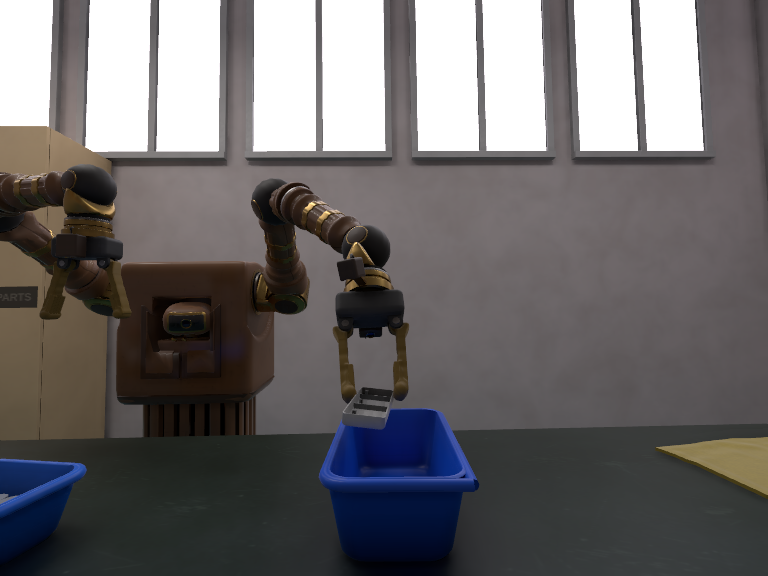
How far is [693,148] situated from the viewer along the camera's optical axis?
2.287m

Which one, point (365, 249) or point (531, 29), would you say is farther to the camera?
point (531, 29)

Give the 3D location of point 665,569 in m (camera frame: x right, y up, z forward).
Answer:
(0.225, -0.225, 0.291)

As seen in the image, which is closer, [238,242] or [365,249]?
[365,249]

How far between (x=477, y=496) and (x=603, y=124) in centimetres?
258.8

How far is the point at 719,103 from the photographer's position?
2316 millimetres

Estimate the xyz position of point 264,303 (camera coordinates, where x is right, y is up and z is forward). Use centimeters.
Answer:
(-31.4, -4.1, 95.6)

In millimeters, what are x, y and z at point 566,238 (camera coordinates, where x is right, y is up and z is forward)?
(1124, 305, 2244)

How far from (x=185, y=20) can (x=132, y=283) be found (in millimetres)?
2207

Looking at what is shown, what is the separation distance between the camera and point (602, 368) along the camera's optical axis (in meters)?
2.208

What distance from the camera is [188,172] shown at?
2204 mm

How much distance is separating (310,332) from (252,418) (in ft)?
3.771

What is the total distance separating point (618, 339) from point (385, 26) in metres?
2.394

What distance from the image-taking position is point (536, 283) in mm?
2224

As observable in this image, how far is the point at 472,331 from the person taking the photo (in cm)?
219.9

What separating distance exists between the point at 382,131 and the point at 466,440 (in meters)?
2.059

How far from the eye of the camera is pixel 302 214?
60.4 cm

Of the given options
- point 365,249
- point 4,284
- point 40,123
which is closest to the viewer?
point 365,249

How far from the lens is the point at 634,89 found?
2297 mm

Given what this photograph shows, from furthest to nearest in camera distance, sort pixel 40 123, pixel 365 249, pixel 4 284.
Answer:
pixel 40 123 > pixel 4 284 > pixel 365 249

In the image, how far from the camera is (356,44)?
2.265 m

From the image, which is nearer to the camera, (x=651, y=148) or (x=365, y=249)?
(x=365, y=249)

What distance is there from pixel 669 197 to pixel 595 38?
43.63 inches
